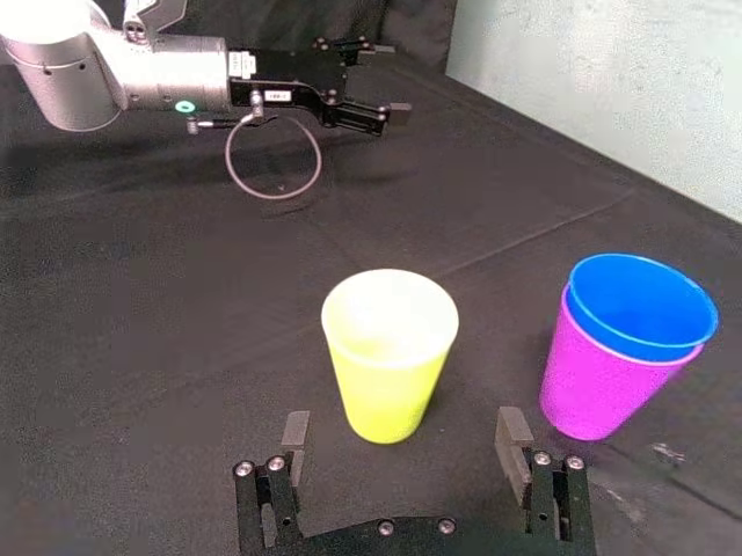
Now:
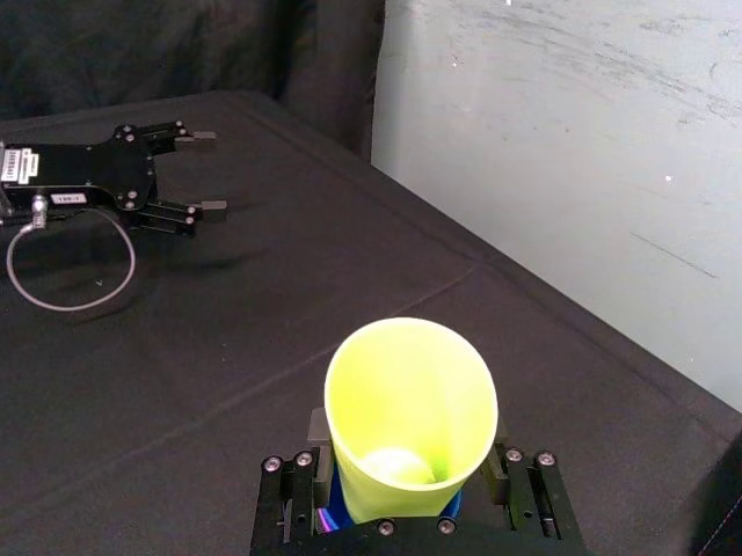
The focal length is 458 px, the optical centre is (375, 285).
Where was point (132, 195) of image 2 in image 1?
[333, 92]
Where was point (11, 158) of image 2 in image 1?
[234, 58]
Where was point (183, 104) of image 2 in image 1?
hidden
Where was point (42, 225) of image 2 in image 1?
[260, 114]
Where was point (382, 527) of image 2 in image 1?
on the gripper
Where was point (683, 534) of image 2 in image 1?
out of view
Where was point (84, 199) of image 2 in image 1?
[289, 98]
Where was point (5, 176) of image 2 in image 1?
[231, 72]
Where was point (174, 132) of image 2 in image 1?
[359, 45]
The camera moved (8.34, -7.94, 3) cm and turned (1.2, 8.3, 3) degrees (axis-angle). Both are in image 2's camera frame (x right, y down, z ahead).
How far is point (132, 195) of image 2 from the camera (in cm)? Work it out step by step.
Same point in image 1: (333, 92)
Lens distortion: small
With the camera's turn undone = (333, 92) rotated by (-1.2, -8.3, -3) degrees = (255, 103)
Parallax in x = 255 − 132 = 123 px
Pixels from centre = 255 − 375 = -120 px
Depth = (focal length × move right − pixels from centre × move ahead) ÷ parallax = (458 × 8.34 − (-120) × 3) ÷ 123 = (3819.72 − (-360)) ÷ 123 = 4179.72 ÷ 123 = 34.0 cm
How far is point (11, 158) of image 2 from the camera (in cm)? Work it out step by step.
Same point in image 1: (234, 58)
Lens distortion: small
With the camera's turn undone = (234, 58) rotated by (-1.2, -8.3, -3) degrees = (147, 67)
Parallax in x = 147 − 11 = 136 px
Pixels from centre = 147 − 375 = -228 px
Depth = (focal length × move right − pixels from centre × move ahead) ÷ parallax = (458 × 8.34 − (-228) × 3) ÷ 136 = (3819.72 − (-684)) ÷ 136 = 4503.72 ÷ 136 = 33.1 cm
